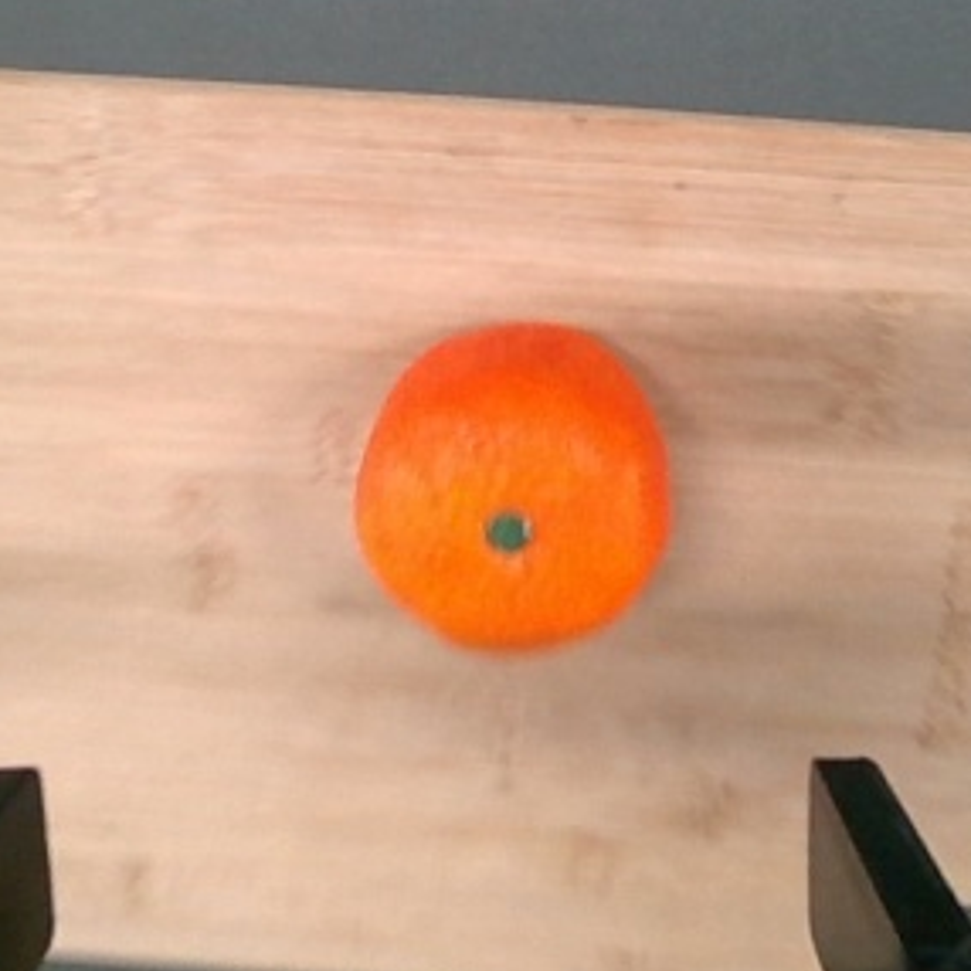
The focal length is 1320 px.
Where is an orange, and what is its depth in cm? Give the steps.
Position in the image: (517, 473)
Edges: (358, 485), (667, 485)
Size in pixels = 667 - 358 = 309 px
Real size ~ 6.2 cm
Distance = focal length * real size / size in pixels = 1320 * 6.2 / 309 = 26.5 cm
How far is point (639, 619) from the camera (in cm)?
32.6
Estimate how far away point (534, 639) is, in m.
0.27
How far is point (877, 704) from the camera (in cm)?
33.0
